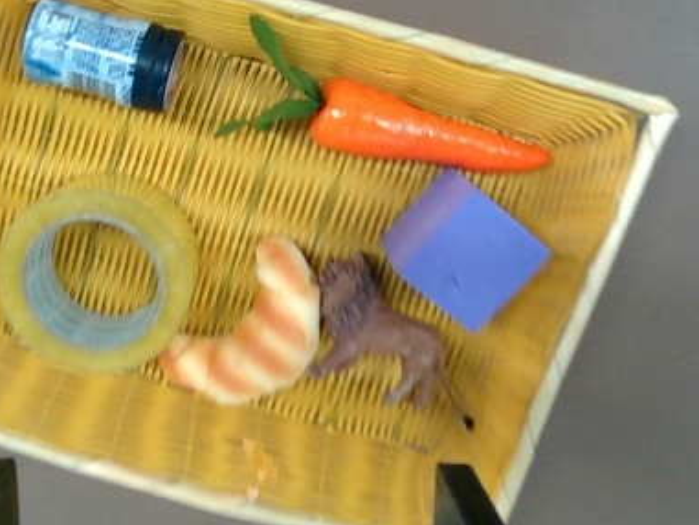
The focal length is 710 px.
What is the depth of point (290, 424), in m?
0.467
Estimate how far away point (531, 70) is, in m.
0.354
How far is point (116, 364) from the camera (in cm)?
41.9
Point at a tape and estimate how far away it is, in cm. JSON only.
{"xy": [81, 338], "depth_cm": 42.2}
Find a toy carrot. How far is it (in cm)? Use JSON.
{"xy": [358, 118], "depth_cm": 39.1}
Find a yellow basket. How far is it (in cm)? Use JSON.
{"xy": [318, 457], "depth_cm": 45.1}
